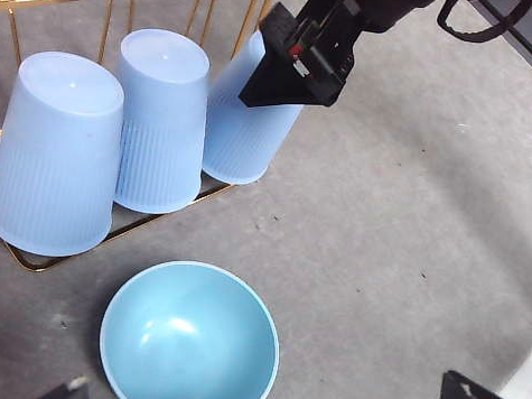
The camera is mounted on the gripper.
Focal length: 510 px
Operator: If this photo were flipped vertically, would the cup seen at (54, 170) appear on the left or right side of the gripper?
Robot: Left.
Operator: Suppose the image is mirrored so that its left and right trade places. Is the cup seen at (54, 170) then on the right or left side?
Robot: Right.
